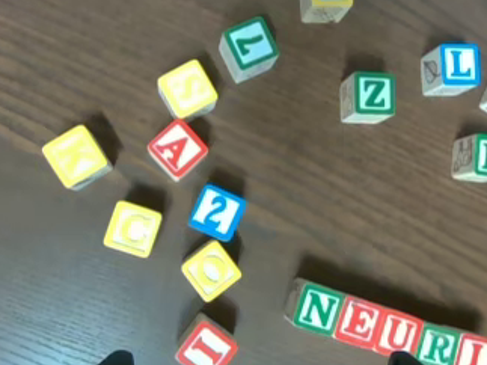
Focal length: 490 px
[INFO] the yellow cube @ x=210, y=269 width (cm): 2.9
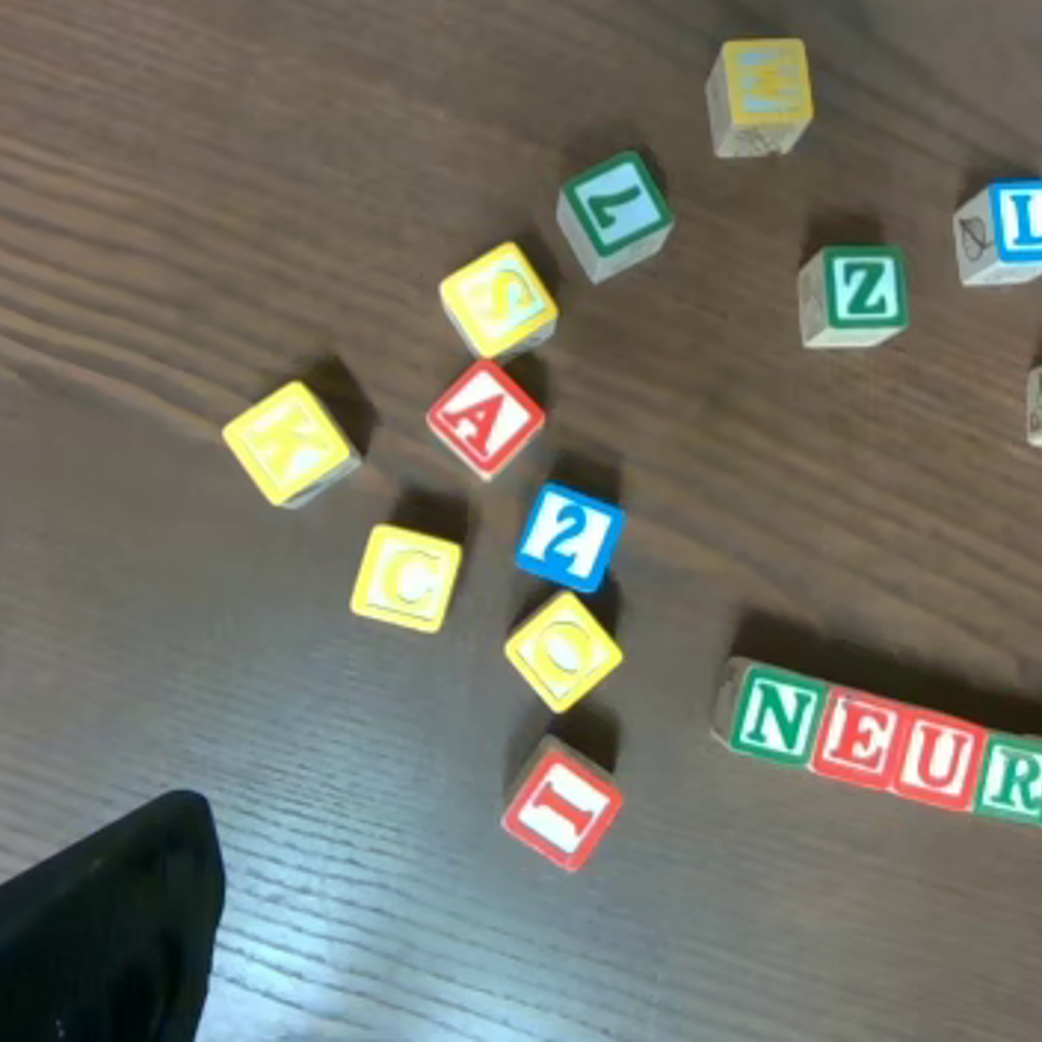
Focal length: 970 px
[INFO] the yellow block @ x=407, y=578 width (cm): 3.0
